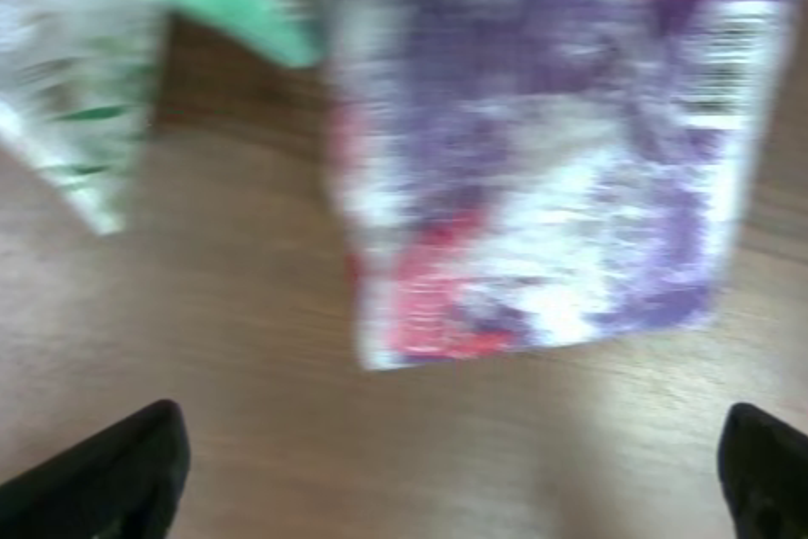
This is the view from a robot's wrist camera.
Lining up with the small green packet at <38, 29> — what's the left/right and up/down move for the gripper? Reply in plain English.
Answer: 12.2 cm left and 5.8 cm up to line up with the small green packet at <38, 29>.
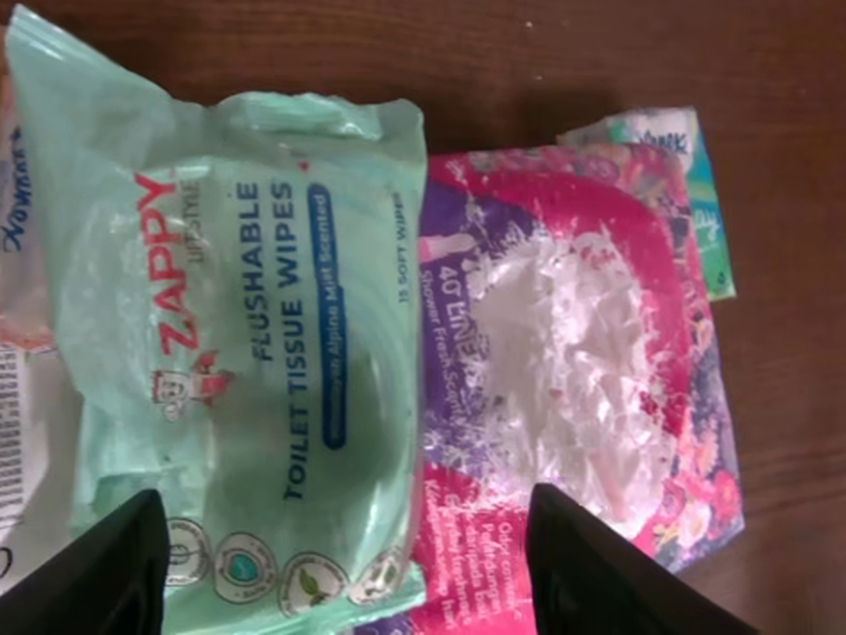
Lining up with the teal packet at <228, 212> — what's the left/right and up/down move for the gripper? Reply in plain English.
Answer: 2.0 cm left and 4.5 cm up to line up with the teal packet at <228, 212>.
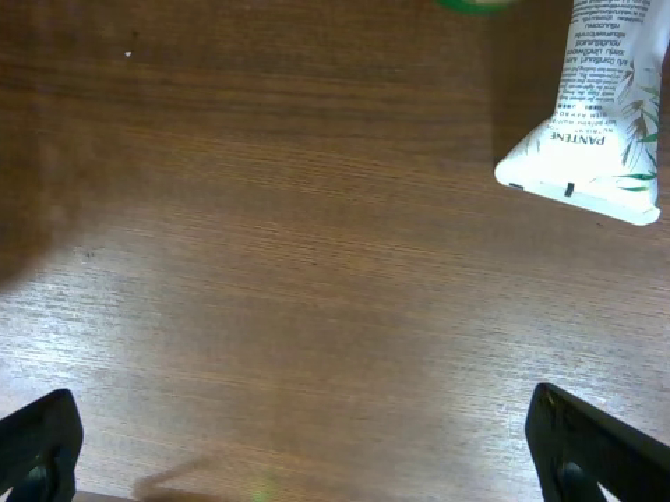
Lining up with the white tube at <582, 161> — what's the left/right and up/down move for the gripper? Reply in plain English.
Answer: 12.6 cm right and 1.9 cm up to line up with the white tube at <582, 161>.
